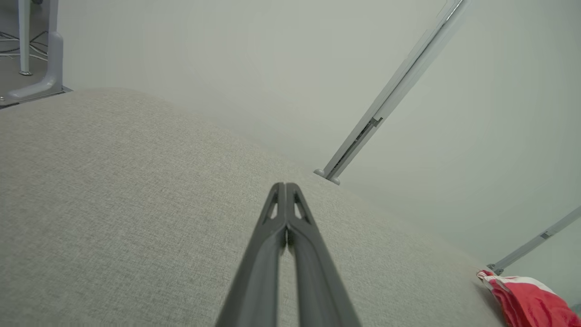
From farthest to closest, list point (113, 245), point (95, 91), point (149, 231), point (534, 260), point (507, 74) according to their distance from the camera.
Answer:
point (534, 260) > point (507, 74) > point (95, 91) > point (149, 231) > point (113, 245)

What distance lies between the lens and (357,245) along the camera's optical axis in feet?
1.06

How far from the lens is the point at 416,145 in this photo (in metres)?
0.77

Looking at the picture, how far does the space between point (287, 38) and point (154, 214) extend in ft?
1.96

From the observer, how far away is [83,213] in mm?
178

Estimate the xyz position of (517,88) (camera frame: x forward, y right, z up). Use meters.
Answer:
(0.681, 0.734, 0.275)

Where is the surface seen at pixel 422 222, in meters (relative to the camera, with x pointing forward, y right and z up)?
(0.918, 0.551, -0.206)

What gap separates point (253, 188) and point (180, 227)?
11.6 centimetres

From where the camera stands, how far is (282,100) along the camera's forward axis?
695 millimetres

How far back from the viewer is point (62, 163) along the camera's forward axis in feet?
0.67

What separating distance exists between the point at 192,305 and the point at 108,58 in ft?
2.73

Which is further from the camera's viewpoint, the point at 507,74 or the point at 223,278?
the point at 507,74

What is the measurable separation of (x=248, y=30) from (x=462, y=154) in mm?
821

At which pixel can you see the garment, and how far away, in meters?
(529,301), 0.377 meters

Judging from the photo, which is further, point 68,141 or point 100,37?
point 100,37

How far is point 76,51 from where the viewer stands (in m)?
0.66

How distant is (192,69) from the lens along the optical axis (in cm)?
66.1

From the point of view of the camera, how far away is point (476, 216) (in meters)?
0.91
